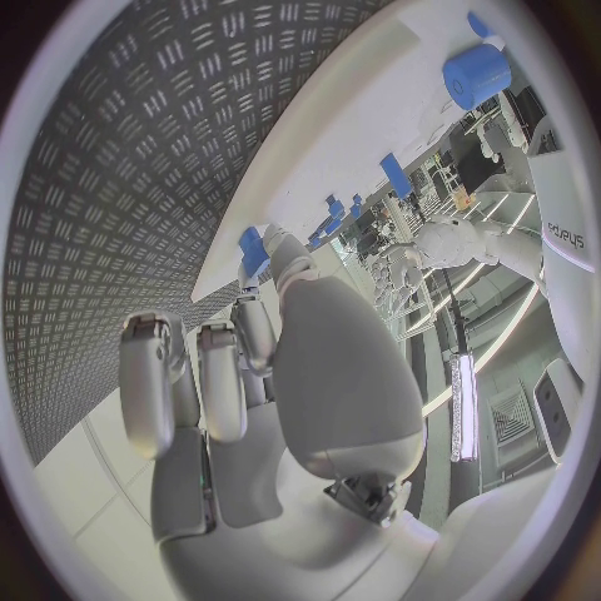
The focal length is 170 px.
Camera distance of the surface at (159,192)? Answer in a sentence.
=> The camera is 0.048 meters from the surface at (159,192).
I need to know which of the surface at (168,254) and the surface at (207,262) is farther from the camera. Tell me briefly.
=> Farther: the surface at (207,262)
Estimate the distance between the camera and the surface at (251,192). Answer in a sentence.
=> The camera is 0.080 meters from the surface at (251,192).
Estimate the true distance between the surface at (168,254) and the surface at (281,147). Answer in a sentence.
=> I'd say 0.078 meters.
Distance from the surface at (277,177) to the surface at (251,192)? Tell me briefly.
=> Straight line: 0.016 meters.
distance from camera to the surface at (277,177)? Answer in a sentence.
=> I'd estimate 0.073 meters.
